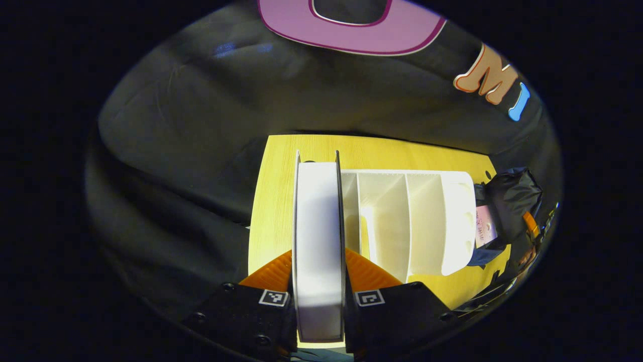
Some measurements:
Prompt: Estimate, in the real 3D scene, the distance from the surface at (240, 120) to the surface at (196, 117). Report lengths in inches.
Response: Just about 4.1 in.

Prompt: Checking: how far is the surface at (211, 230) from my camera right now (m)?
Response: I'd say 0.389 m.

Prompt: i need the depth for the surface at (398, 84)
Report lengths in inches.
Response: It's roughly 9.2 in from the lens.

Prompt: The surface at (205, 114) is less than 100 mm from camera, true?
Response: no

